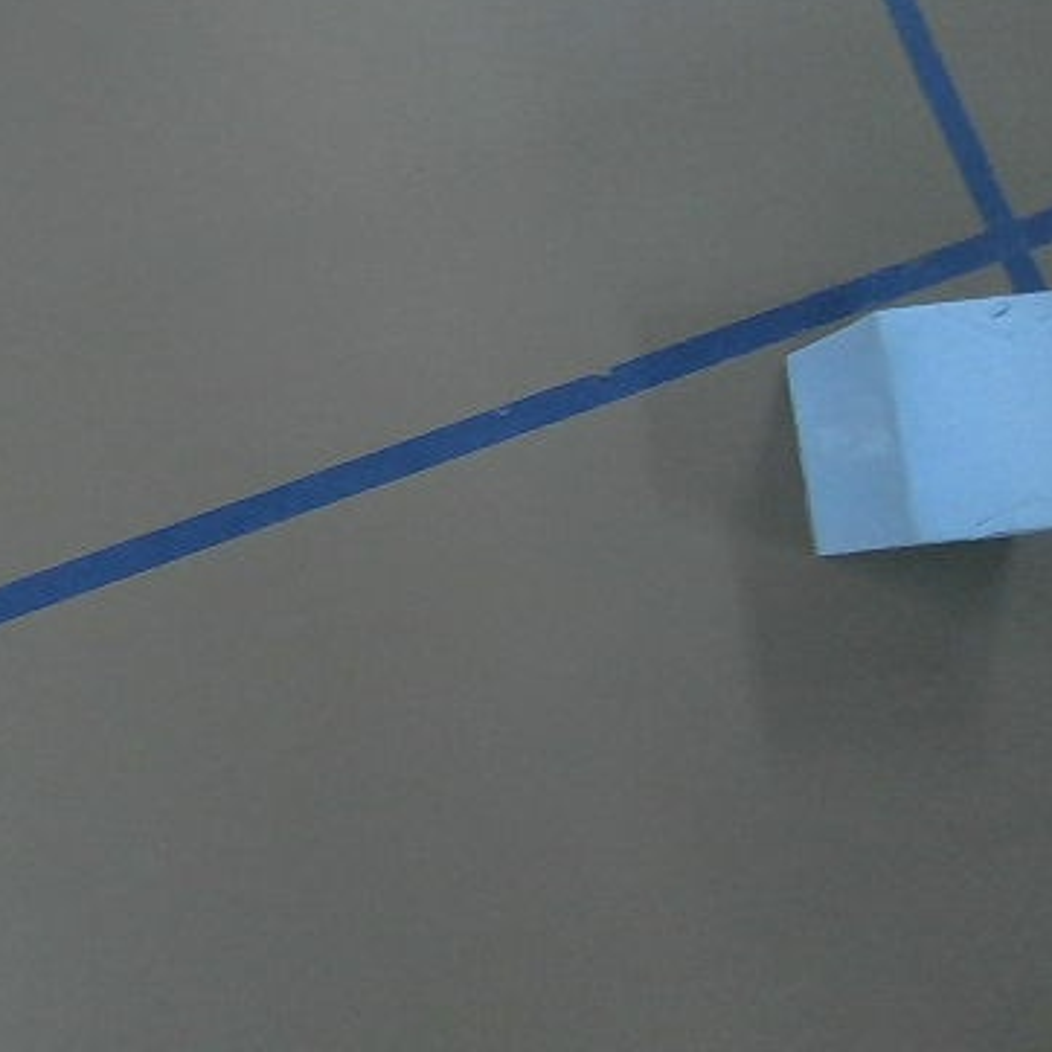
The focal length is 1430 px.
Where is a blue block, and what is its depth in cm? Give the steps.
Position in the image: (954, 419)
Endpoints: (949, 304), (979, 535)
Span in the image = sqrt((979 - 949)**2 + (535 - 304)**2) = 233 px
Physical span ~ 5.8 cm
Depth = focal length * physical span / span in the image = 1430 * 5.8 / 233 = 35.6 cm
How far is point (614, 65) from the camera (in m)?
0.439
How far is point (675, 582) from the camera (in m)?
0.410
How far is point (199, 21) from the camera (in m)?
0.440
